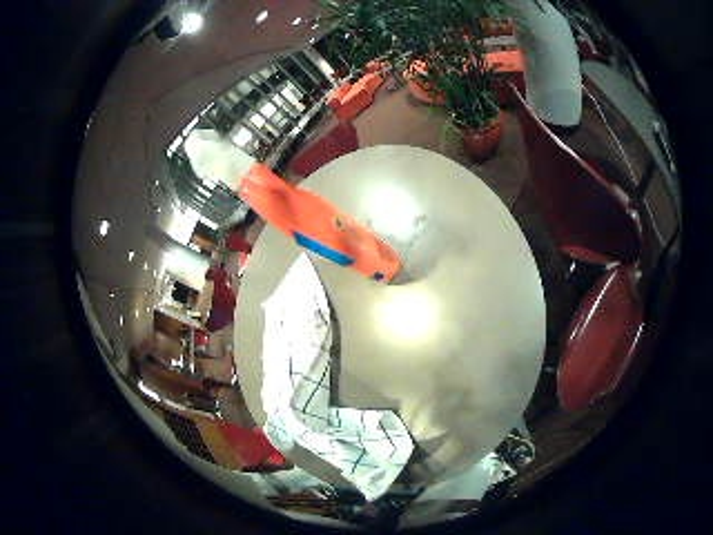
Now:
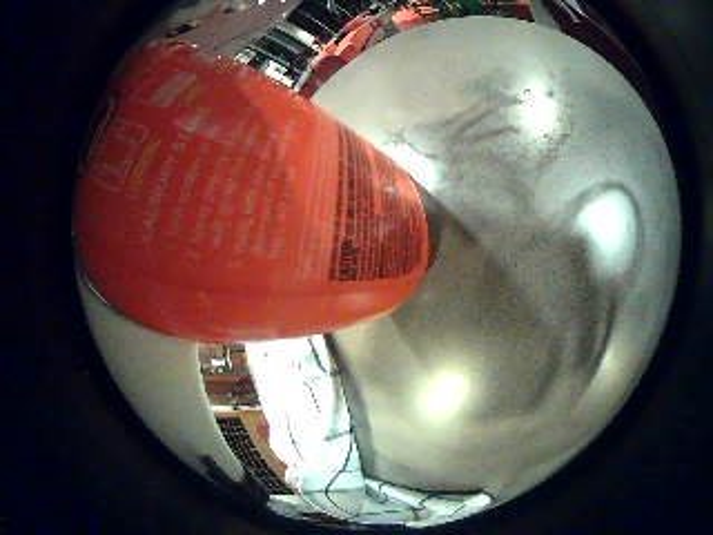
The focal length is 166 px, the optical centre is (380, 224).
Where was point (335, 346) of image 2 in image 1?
[331, 306]
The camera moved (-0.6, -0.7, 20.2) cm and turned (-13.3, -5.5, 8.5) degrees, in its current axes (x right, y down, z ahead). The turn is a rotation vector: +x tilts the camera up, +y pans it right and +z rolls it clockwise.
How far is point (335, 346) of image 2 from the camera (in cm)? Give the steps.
In image 1: (331, 306)
Lens distortion: too large to triangulate
Depth: about 11.4 cm
